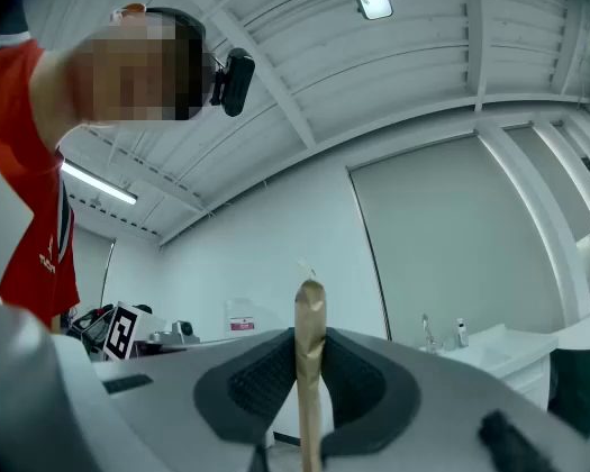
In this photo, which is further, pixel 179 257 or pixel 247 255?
pixel 179 257

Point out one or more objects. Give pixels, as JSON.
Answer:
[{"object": "sink counter", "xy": [499, 345]}, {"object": "packet", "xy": [310, 329]}]

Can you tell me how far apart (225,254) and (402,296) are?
6.147ft

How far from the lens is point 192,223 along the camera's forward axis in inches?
108.93

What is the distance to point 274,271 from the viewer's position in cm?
150.1

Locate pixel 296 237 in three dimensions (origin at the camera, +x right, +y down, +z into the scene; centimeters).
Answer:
(1.0, 1.5, 151.4)

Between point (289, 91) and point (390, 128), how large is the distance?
1043 mm

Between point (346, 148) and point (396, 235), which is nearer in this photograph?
point (396, 235)

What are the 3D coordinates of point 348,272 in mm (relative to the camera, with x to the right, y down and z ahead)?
(388, 263, 1162)

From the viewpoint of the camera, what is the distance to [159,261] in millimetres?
3038

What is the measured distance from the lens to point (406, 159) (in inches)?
55.45

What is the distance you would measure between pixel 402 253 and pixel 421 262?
16.1 cm

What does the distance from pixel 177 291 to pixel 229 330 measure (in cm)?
182.6

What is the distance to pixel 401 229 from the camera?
1.221m

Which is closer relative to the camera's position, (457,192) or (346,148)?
(457,192)

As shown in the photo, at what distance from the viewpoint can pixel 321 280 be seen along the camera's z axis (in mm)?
1244

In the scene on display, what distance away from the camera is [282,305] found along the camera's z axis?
4.387 feet

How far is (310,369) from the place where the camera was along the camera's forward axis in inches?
3.45
